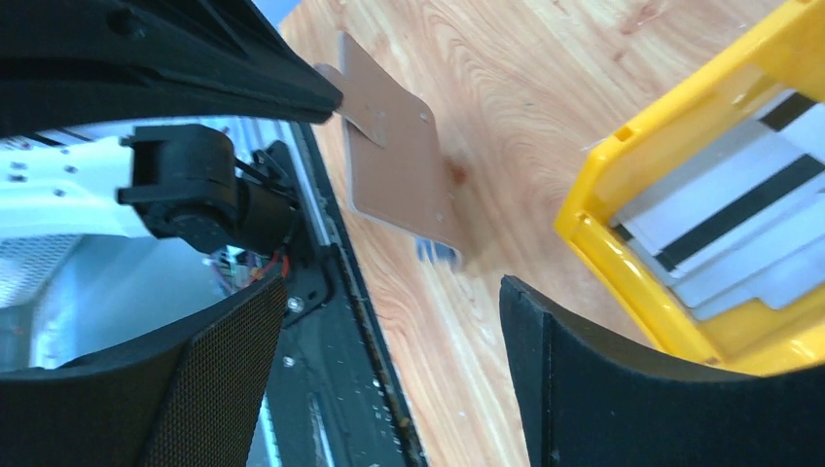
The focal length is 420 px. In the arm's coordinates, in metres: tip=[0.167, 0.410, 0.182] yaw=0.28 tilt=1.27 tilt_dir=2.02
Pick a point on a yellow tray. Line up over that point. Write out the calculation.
Yellow tray: pixel (766, 53)
Spot straight below the gripper: (514, 334)
Gap right in the image ≈ 0.148 m
Gap up in the image ≈ 0.109 m
Image right, in the arm's axes = (cos(yaw), sin(yaw)) = (cos(0.28), sin(0.28)) = (0.961, 0.276)
Image up, in the arm's axes = (-sin(yaw), cos(yaw)) = (-0.276, 0.961)
Move = gap right * image right + gap up * image up = 0.148 * (0.961, 0.276) + 0.109 * (-0.276, 0.961) = (0.112, 0.146) m
New position = tip + move = (0.167, 0.410) + (0.112, 0.146) = (0.279, 0.556) m
Distance to move = sqrt(0.112^2 + 0.146^2) = 0.184 m
Already lined up (within 0.02 m)? 0.184 >= 0.02, so no
